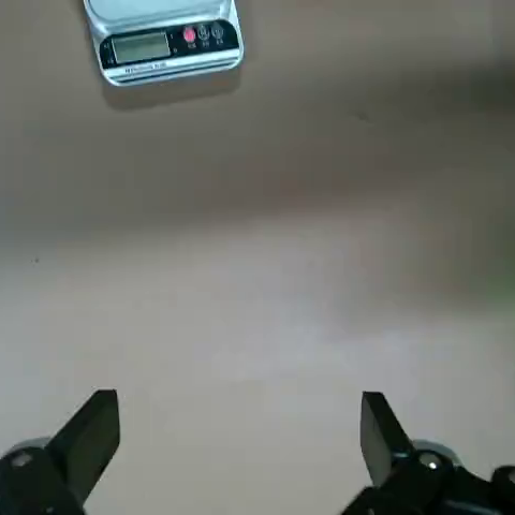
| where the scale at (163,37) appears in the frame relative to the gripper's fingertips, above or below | above |
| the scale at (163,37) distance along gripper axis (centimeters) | 29.5 |
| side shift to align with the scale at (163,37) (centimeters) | left: 9.9 |
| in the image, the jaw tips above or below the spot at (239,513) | above |
